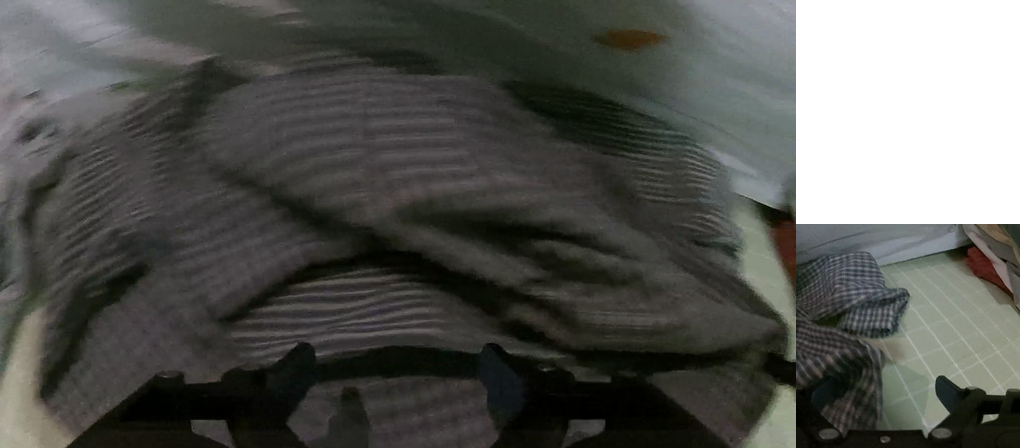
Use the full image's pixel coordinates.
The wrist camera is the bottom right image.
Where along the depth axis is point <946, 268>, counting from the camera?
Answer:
38.4 centimetres.
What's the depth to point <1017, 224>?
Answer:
25.2 centimetres.
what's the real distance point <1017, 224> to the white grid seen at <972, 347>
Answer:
22.9 centimetres.
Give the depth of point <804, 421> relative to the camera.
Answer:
5.8 centimetres.
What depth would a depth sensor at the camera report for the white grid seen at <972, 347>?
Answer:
25.5 centimetres.
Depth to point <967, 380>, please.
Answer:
22.2 centimetres.
